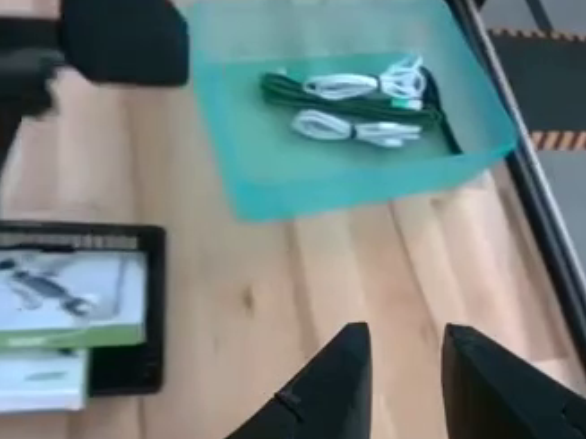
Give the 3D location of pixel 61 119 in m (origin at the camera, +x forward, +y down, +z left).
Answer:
(0.492, -0.078, 0.181)

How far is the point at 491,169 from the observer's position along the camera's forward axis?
1.870ft

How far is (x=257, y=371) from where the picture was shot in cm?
42.4

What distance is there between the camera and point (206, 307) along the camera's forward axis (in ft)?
1.441

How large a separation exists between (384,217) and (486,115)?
13.5cm

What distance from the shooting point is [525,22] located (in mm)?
2112

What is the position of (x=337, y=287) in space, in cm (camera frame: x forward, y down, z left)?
(47.0, 5.5, -3.7)

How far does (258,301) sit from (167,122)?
175mm

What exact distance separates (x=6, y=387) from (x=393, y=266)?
29.5cm

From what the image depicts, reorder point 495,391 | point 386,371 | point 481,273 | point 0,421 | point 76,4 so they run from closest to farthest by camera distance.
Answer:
point 495,391, point 76,4, point 0,421, point 386,371, point 481,273

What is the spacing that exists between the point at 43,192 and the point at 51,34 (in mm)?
264

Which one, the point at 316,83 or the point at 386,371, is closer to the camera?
the point at 386,371

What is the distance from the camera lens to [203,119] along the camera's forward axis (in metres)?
0.523

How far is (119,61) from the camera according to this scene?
212mm

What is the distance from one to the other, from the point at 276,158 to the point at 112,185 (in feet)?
0.446

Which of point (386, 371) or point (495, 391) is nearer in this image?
point (495, 391)

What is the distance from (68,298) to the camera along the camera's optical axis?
1.187ft

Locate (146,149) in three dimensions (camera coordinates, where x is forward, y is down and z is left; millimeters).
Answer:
(494, -56, 117)

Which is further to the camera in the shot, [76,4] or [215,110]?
[215,110]

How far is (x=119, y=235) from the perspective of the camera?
0.398m

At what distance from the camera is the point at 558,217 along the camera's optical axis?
0.533 meters

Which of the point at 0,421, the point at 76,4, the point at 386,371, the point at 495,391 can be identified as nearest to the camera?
the point at 495,391

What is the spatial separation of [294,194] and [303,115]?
0.316 feet
